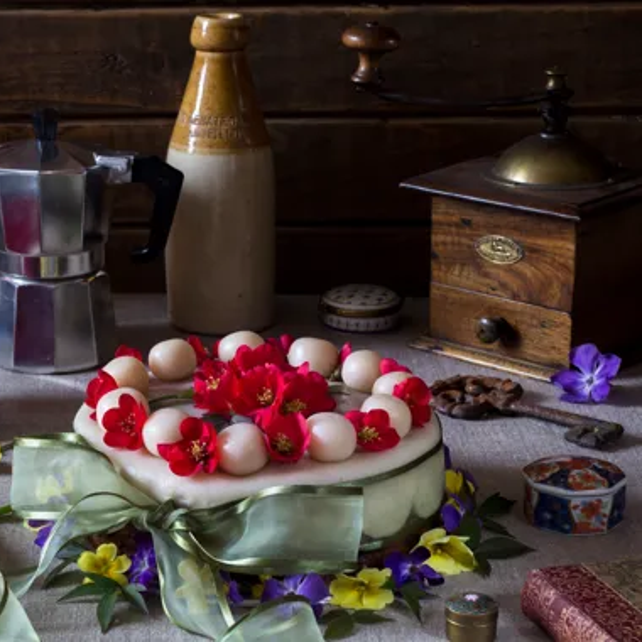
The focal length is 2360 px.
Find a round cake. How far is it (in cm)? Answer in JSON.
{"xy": [269, 424], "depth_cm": 115.9}
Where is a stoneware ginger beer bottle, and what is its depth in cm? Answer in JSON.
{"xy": [223, 190], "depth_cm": 147.8}
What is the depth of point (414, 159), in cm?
160.4
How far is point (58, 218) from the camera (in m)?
1.420
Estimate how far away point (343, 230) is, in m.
1.630
